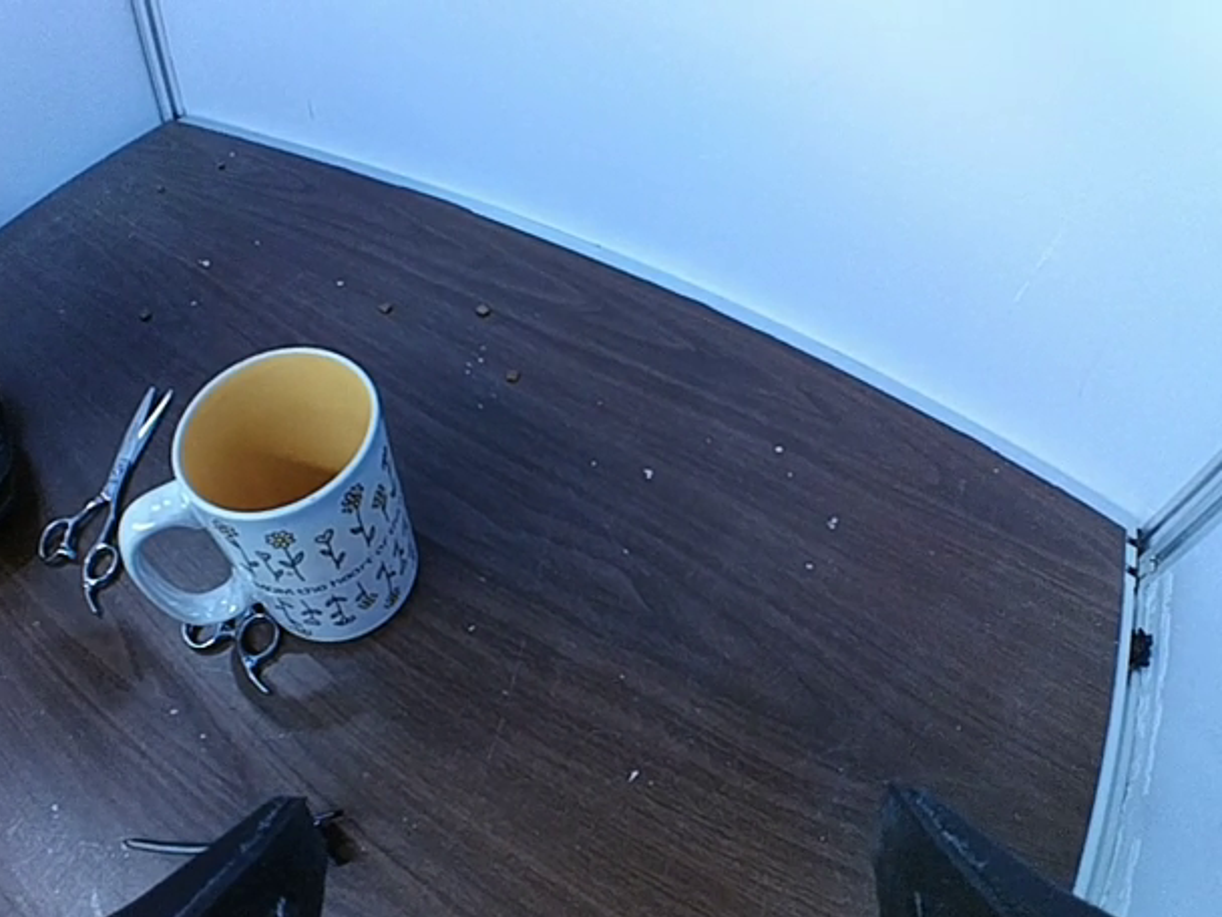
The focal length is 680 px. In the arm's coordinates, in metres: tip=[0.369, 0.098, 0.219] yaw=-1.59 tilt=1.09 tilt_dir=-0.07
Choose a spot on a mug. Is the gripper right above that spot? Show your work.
Mug: at (282, 451)
Spot straight below the gripper: (556, 905)
Gap right in the picture ≈ -0.131 m
Gap up in the picture ≈ 0.177 m
Picture right, in the arm's axes = (cos(yaw), sin(yaw)) = (cos(-1.59), sin(-1.59)) = (-0.019, -1.000)
Picture up, in the arm's axes = (-sin(yaw), cos(yaw)) = (1.000, -0.019)
Move = gap right × picture right + gap up × picture up = -0.131 × (-0.019, -1.000) + 0.177 × (1.000, -0.019) = (0.179, 0.128) m
New position = tip + move = (0.369, 0.098) + (0.179, 0.128) = (0.548, 0.226) m
Length of the move = √(0.179² + 0.128²) = 0.220 m
Lined up (within 0.02 m)? 0.220 ≥ 0.02, so no
